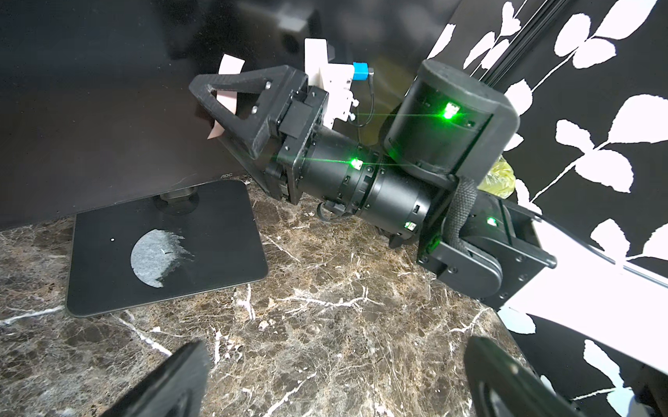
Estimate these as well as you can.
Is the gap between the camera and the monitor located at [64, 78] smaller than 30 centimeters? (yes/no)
yes
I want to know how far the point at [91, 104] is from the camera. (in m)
0.186 meters
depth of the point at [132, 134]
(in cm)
21.7 centimeters
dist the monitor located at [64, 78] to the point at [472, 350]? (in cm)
26.9 centimeters
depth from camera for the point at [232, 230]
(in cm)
47.2 centimeters
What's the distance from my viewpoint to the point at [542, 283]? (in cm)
19.6 centimeters
